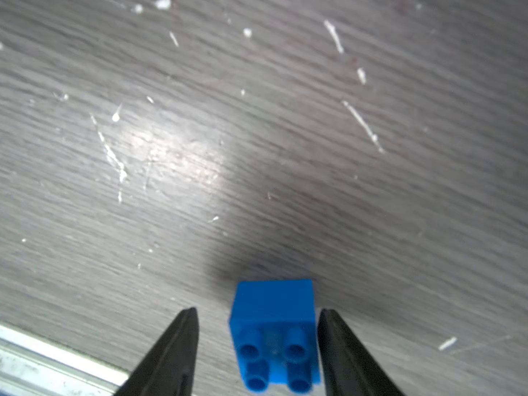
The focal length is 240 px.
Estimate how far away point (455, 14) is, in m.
0.06
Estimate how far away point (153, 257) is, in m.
0.10
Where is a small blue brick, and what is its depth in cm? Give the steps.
Position in the image: (274, 315)
Edge pixels: (233, 340), (316, 334)
Span in pixels = √((316 - 233)² + (340 - 334)²) = 83 px
Actual span ≈ 2.8 cm
Distance = focal length × actual span / span in pixels = 240 × 2.8 / 83 = 8.1 cm
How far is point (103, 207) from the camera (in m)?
0.10
